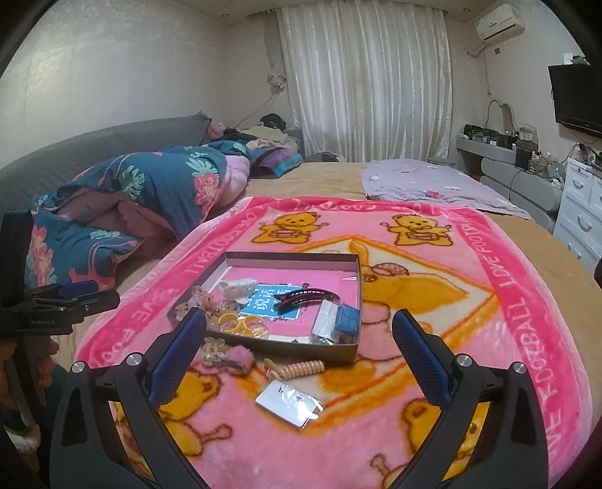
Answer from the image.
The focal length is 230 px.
### Checking: how far is the pink bear blanket at <432, 414> from my camera right now? Reply in plain English.
The distance between the lens and the pink bear blanket at <432, 414> is 17.9 centimeters.

### From where the camera is, is the folded floral quilt at <143, 196> the more distant one compared to the dark red hair clip at <306, 297>? (Y/N)
Y

### what is distance of the pink fuzzy clip at <239, 356> to the camera
Reply in plain English.
The estimated depth of the pink fuzzy clip at <239, 356> from the camera is 26.6 centimeters.

### How far are the dark red hair clip at <306, 297> and the pink fuzzy clip at <239, 356> from each other? Reply in plain English.
From the dark red hair clip at <306, 297> to the pink fuzzy clip at <239, 356> it is 15.0 centimeters.

### Please tell me the depth of the shallow grey box at <289, 258> as seen from the camera. Reply in plain English.
The estimated depth of the shallow grey box at <289, 258> from the camera is 48.5 centimeters.

### Which is nearer in depth, the white earring card at <288, 401> or point <257, 276>? Reply in plain English.
Comparing the white earring card at <288, 401> with point <257, 276>, the nearer to the camera is the white earring card at <288, 401>.

### How much more distant from the viewpoint is point <423, 122> than point <187, 392>? Reply in plain English.
The additional distance from the camera to point <423, 122>, beyond point <187, 392>, is 193.8 centimeters.

### Which lies at the greater depth: point <220, 201> or point <129, 329>? Reply in plain English.
Checking point <220, 201> against point <129, 329>, the farther from the camera turns out to be point <220, 201>.

